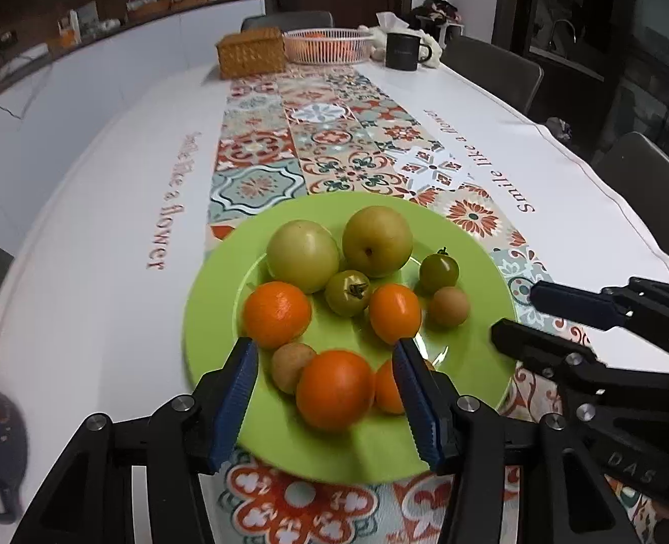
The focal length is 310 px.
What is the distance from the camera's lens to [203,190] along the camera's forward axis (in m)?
0.30

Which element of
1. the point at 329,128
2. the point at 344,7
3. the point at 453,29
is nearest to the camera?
the point at 329,128

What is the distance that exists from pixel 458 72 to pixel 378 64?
226mm

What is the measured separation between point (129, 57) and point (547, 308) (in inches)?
76.93

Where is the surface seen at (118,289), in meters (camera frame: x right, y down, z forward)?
(-0.181, 0.016, 0.216)

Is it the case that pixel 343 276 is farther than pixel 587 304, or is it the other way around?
pixel 343 276

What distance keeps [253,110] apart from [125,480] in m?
0.51

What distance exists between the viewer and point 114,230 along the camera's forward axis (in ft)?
0.86

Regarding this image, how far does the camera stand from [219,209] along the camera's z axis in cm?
27.9

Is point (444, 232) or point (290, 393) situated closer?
point (290, 393)

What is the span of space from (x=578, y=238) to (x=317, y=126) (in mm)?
358

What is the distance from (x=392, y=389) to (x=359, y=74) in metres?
0.67

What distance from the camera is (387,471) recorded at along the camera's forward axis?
12.7 centimetres

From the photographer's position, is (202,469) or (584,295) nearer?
(202,469)

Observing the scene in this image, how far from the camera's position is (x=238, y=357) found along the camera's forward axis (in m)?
0.10

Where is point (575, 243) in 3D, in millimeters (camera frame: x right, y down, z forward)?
(257, -28, 258)

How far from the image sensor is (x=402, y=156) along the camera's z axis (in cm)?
34.3

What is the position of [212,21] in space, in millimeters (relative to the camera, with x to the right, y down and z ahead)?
(-626, -1303, 1136)

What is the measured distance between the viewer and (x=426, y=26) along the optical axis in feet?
4.80

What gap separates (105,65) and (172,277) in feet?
5.41

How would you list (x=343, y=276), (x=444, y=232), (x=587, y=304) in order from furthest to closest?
(x=444, y=232) → (x=343, y=276) → (x=587, y=304)

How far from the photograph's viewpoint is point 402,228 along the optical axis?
0.20m

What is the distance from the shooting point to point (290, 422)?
0.15 meters
